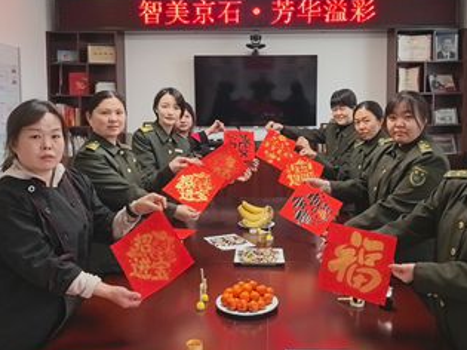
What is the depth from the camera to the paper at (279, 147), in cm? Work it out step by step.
Opposite edges: (263, 140), (293, 157)
True span across the line of sight: about 24.9 cm
Span in the image = sqrt((293 - 263)^2 + (157 - 140)^2) = 34 px
Focal length: about 460 px
Depth = focal length * true span / span in the image = 460 * 24.9 / 34 = 336.9 cm
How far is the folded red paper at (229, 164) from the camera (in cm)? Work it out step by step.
Opposite edges: (221, 145), (245, 180)
True span across the line of sight: about 25.5 cm
Span in the image = sqrt((245 - 221)^2 + (180 - 145)^2) = 42 px
Depth = focal length * true span / span in the image = 460 * 25.5 / 42 = 279.3 cm
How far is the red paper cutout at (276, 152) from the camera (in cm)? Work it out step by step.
Opposite edges: (262, 140), (292, 157)
True span across the line of sight: about 24.7 cm
Span in the image = sqrt((292 - 262)^2 + (157 - 140)^2) = 34 px
Depth = focal length * true span / span in the image = 460 * 24.7 / 34 = 334.2 cm
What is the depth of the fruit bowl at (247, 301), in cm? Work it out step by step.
Opposite edges: (215, 300), (279, 300)
True span across the line of sight: about 24.3 cm
Span in the image = 279 - 215 = 64 px
Depth = focal length * true span / span in the image = 460 * 24.3 / 64 = 174.7 cm
